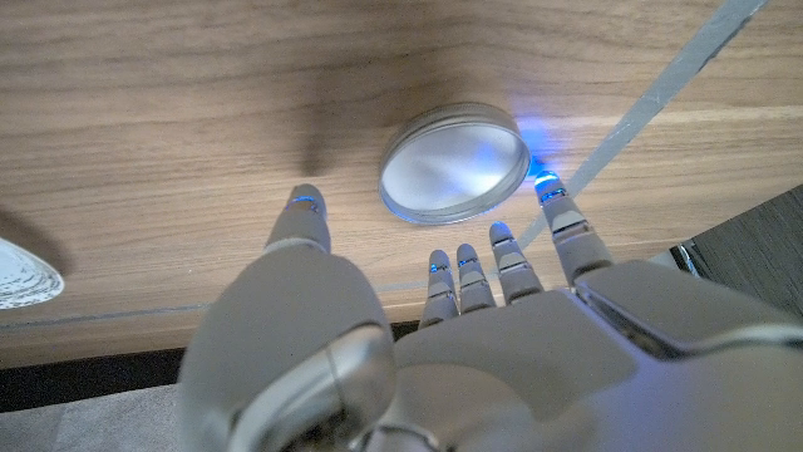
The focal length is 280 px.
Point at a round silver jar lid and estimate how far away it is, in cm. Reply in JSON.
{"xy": [453, 162], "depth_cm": 15.8}
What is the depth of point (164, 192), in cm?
16.1
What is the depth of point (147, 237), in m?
0.199
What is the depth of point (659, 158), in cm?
18.7
